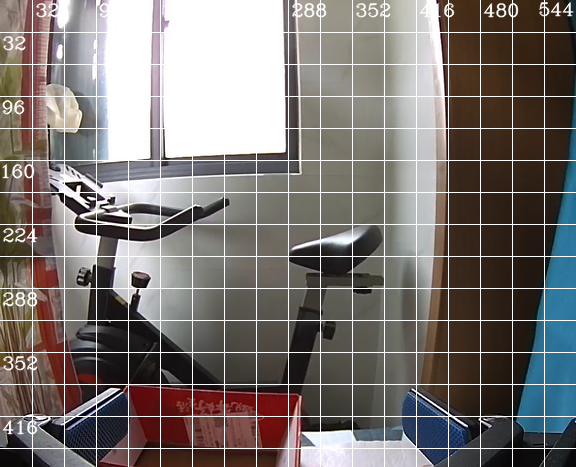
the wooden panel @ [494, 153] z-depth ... 69.4 cm.
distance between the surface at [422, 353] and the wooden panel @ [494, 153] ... 44.7 cm.
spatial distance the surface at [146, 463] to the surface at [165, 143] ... 115.8 cm.
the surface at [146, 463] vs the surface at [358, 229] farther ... The surface at [358, 229].
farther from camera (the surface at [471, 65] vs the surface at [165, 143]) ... The surface at [165, 143].
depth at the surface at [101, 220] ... 89.8 cm.
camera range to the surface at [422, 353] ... 85.8 cm.
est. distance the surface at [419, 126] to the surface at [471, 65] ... 27.2 cm.
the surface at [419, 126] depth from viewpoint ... 94.1 cm.
